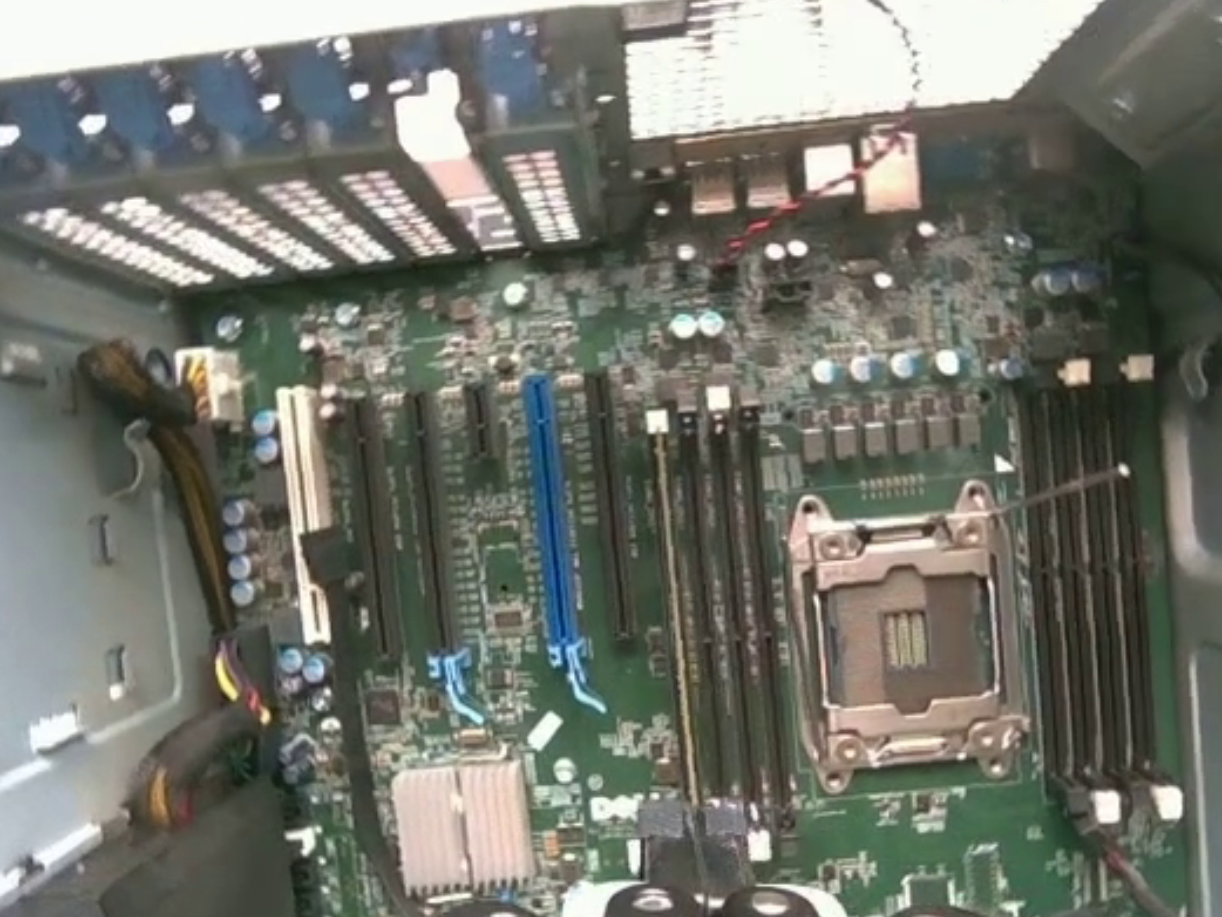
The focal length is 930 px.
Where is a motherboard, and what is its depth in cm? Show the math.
Position in the image: (779, 531)
Edge pixels: (245, 616), (1162, 549)
Span in pixels = √((1162 - 245)² + (616 - 549)²) = 919 px
Real span ≈ 31.6 cm
Depth = focal length · real span / span in pixels = 930 · 31.6 / 919 = 32.0 cm
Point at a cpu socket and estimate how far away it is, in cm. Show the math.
Position in the image: (904, 601)
Edge pixels: (896, 518), (917, 764)
Span in pixels = √((917 - 896)² + (764 - 518)²) = 247 px
Real span ≈ 8.4 cm
Depth = focal length · real span / span in pixels = 930 · 8.4 / 247 = 31.6 cm
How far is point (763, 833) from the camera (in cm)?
30.4
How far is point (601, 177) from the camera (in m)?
0.285
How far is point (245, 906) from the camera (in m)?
0.269
